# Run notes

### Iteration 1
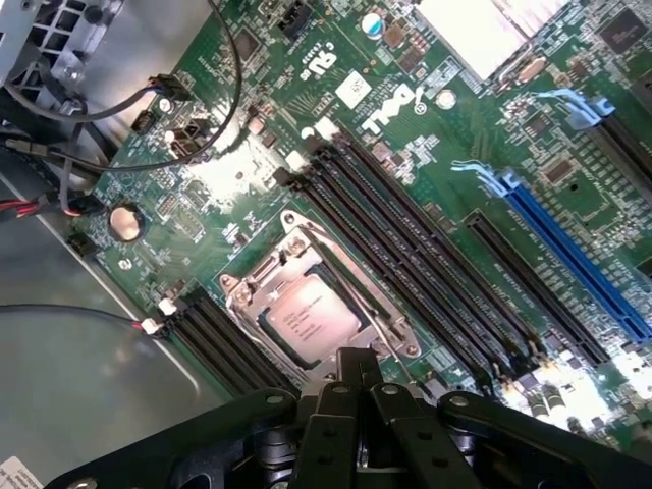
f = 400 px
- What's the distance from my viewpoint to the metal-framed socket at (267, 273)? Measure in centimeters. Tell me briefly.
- Roughly 21.6 centimeters.
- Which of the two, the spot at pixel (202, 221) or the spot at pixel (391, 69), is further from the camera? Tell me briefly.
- The spot at pixel (202, 221), I'd say.
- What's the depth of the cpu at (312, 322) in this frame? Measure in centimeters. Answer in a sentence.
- It's 21.5 centimeters away.

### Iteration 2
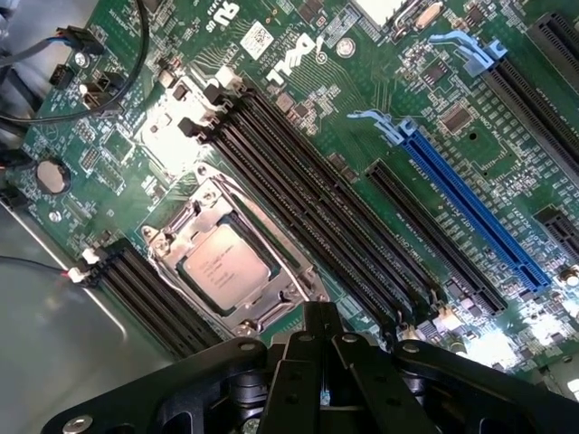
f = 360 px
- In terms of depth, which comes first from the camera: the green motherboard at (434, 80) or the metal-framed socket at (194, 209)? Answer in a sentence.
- The green motherboard is closer to the camera.
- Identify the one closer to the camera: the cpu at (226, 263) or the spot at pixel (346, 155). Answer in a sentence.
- The nearer one is the spot at pixel (346, 155).
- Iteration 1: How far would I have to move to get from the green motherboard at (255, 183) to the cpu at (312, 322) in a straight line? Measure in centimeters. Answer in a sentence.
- It's about 7.9 centimeters.

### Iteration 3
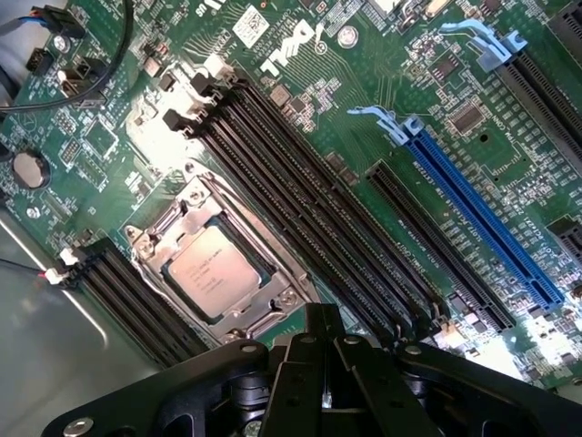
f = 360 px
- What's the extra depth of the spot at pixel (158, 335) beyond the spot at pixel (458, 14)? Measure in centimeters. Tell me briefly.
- 8.7 centimeters farther.
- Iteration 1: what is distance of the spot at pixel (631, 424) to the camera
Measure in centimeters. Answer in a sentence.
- It's about 19.3 centimeters away.
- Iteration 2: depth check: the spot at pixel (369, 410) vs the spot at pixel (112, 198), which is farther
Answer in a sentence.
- The spot at pixel (112, 198) is the more distant one.

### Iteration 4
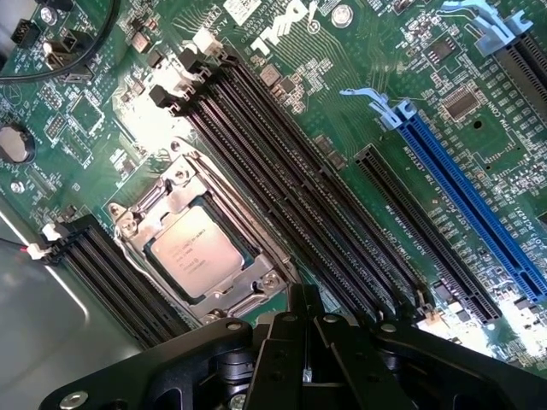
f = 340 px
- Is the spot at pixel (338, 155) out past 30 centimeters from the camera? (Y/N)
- N
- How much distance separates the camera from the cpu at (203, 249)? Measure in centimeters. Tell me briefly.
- About 17.0 centimeters.

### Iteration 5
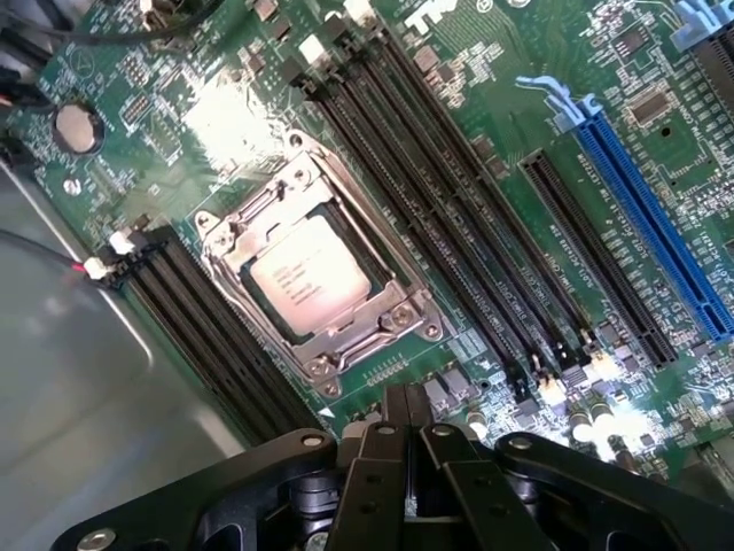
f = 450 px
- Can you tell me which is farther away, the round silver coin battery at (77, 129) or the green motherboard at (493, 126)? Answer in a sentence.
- It would be the round silver coin battery.
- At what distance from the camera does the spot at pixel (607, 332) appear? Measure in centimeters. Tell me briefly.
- 17.0 centimeters.
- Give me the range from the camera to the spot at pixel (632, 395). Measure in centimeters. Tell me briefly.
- Approximately 17.6 centimeters.
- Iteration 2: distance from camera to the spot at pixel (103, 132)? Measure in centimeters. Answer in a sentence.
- The camera is 20.2 centimeters from the spot at pixel (103, 132).
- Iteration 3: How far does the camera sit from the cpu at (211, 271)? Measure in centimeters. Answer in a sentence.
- I'd say 18.4 centimeters.
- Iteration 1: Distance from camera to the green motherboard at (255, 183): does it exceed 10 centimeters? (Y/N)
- Y
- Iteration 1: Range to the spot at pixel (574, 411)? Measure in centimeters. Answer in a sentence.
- It's about 19.8 centimeters away.
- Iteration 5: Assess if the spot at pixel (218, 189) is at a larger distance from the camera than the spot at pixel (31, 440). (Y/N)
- Y
